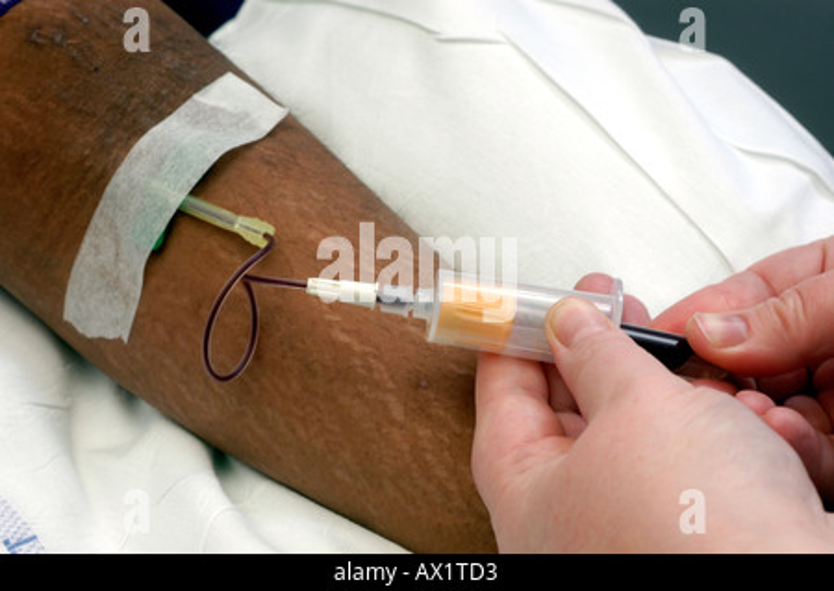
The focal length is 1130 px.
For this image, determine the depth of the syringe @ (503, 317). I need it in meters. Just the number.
0.324
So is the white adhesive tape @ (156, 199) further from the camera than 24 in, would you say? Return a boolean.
False
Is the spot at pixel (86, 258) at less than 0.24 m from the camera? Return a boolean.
False
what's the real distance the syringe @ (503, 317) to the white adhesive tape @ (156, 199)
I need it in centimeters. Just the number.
11.8
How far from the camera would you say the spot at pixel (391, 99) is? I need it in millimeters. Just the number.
405
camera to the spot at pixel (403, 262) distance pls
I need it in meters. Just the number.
0.367
